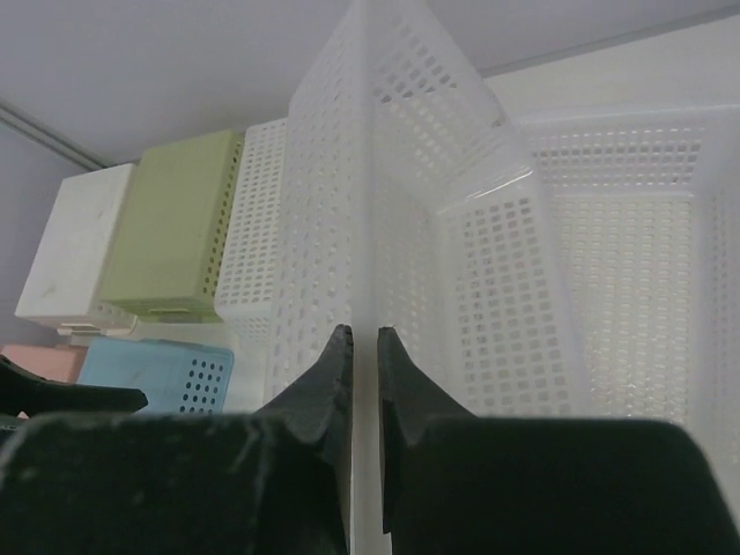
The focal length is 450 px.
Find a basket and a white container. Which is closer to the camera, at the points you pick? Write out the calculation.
Basket: pixel (183, 376), depth ≈ 56.5 cm
White container: pixel (58, 300), depth ≈ 70.5 cm
Depths: 56.5 < 70.5
Closer: basket
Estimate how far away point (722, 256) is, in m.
0.389
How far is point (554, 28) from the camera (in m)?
0.565
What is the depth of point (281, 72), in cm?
67.2
